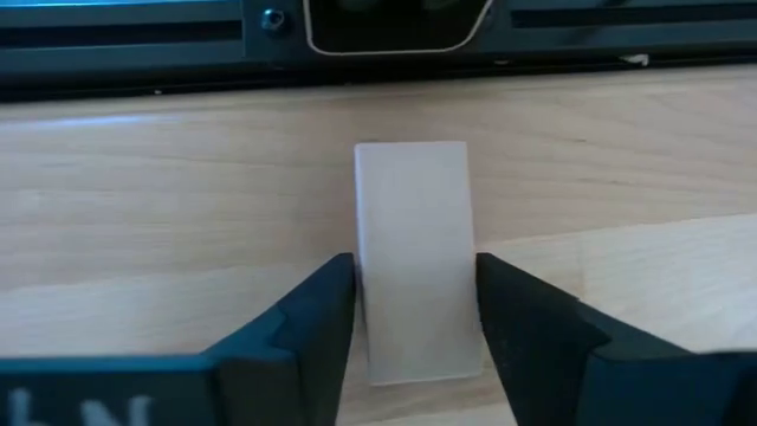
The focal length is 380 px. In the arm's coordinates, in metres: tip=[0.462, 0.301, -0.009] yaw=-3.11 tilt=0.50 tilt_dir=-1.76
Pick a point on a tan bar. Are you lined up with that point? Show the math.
Tan bar: pixel (413, 256)
Spot straight below the gripper: (414, 278)
Error right in the image ≈ -0.004 m
Error up in the image ≈ 0.005 m
Image right, in the arm's axes = (cos(yaw), sin(yaw)) = (cos(-3.11), sin(-3.11)) = (-1.000, -0.032)
Image up, in the arm's axes = (-sin(yaw), cos(yaw)) = (0.032, -1.000)
Move = error right · image right + error up · image up = -0.004 · (-1.000, -0.032) + 0.005 · (0.032, -1.000) = (0.004, -0.005) m
Goal = tip + move = (0.462, 0.301) + (0.004, -0.005) = (0.466, 0.296) m
Distance to move = √(0.004² + (-0.005)²) = 0.006 m
Lined up (within 0.02 m)? 0.006 < 0.02, so yes
